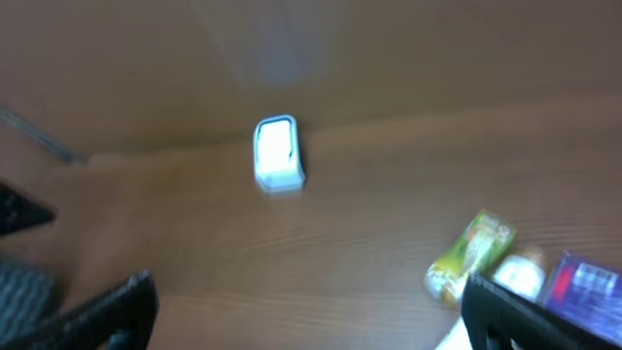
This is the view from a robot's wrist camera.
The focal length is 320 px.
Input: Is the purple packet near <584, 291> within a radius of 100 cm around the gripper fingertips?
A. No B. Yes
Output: B
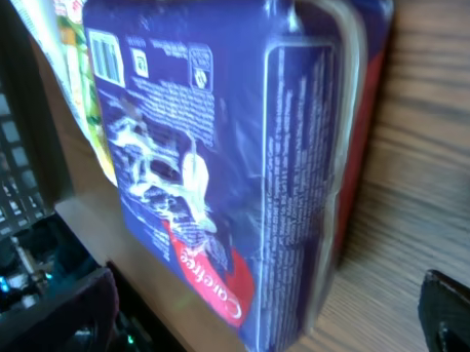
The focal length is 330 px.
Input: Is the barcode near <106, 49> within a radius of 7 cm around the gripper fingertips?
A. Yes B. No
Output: B
